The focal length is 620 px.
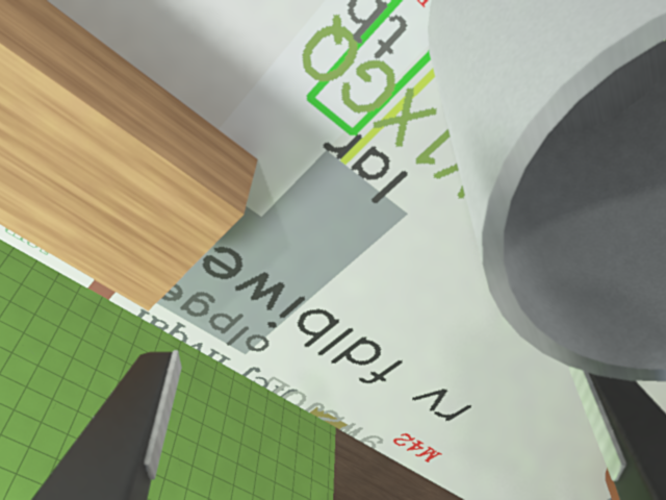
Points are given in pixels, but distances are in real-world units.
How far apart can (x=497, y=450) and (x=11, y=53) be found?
22.7 cm

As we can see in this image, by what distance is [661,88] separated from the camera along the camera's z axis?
0.155 m

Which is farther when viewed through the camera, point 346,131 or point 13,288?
point 13,288

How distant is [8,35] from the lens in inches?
5.33

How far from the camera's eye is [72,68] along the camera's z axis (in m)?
0.144

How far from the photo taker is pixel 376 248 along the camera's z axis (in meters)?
0.198

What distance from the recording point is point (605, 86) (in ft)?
0.520

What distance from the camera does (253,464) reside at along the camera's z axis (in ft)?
1.794

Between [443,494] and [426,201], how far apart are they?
1.399 m

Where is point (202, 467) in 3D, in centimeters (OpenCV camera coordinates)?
(-10.7, 17.8, 50.9)

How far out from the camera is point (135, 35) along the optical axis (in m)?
0.158

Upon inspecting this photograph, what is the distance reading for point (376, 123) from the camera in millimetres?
171

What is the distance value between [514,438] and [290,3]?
0.192 metres

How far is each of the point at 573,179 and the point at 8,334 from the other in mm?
443

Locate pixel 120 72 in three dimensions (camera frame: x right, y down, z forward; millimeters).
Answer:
(-54, -45, 157)
